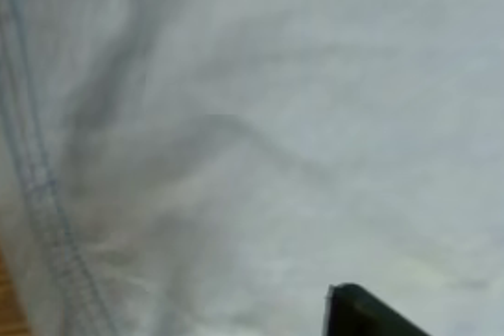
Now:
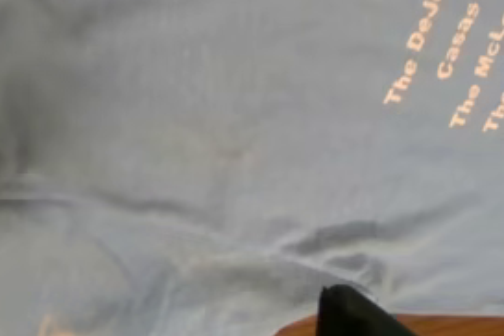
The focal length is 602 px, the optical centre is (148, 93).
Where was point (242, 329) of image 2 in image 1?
out of view
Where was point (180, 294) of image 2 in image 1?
out of view
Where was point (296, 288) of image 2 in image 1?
out of view
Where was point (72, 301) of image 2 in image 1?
out of view
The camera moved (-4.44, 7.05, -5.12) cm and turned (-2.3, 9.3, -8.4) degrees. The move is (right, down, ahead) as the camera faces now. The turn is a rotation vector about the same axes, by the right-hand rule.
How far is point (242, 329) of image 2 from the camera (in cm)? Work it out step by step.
Same point in image 1: out of view, so can't triangulate
Estimated depth ≈ 29.0 cm
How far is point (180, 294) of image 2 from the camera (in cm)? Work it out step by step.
Same point in image 1: out of view, so can't triangulate
Estimated depth ≈ 27.3 cm
